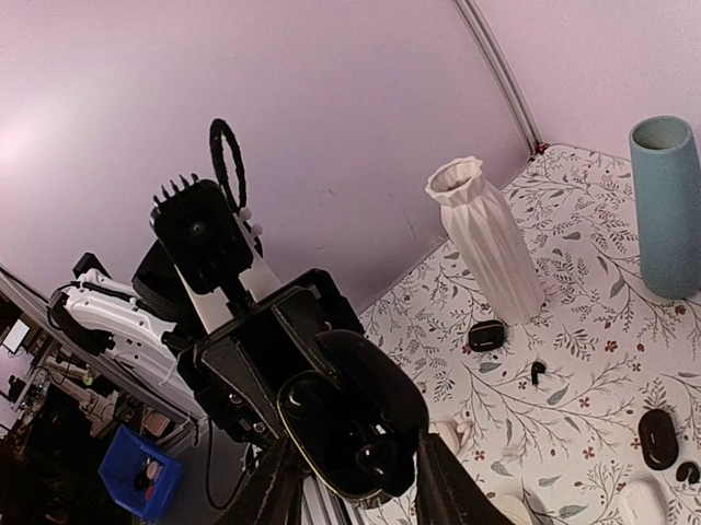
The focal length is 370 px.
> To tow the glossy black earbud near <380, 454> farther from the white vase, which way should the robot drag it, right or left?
Left
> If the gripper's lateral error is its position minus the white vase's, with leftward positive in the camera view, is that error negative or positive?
Positive
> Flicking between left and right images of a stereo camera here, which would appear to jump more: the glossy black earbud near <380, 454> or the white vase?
The glossy black earbud
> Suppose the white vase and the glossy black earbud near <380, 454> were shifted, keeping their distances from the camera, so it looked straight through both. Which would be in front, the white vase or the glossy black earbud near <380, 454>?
The glossy black earbud
